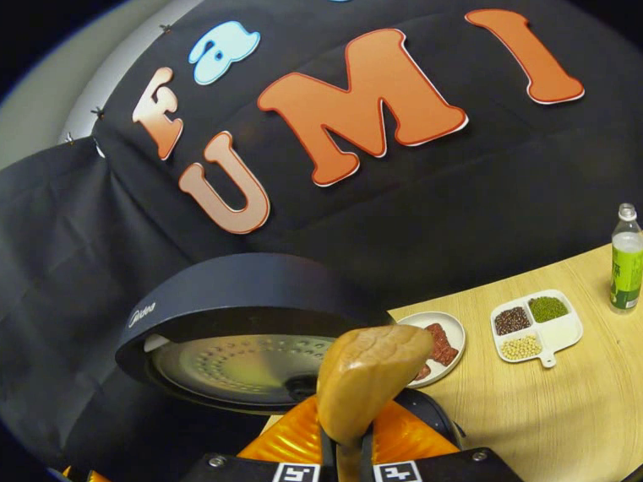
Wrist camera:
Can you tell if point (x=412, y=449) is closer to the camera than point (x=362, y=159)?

yes

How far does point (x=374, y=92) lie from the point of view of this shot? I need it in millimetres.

452 mm from the camera.

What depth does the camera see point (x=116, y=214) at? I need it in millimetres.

The camera is 804 mm from point (x=116, y=214).

